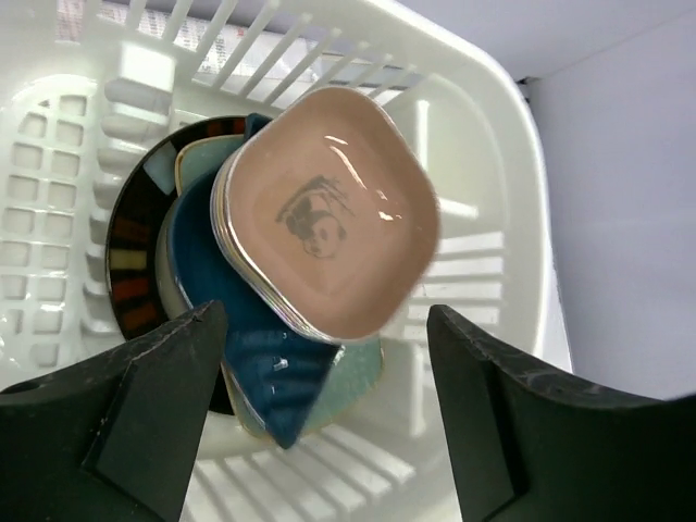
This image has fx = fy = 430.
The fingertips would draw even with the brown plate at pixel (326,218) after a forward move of 130mm.
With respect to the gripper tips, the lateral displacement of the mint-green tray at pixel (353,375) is 16mm right.
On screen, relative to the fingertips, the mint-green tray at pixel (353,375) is lower.
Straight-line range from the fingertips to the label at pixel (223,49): 237mm.
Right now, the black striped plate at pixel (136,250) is 170mm from the gripper tips.
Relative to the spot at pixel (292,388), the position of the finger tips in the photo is higher.
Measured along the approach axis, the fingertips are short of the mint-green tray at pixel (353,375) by 63mm.
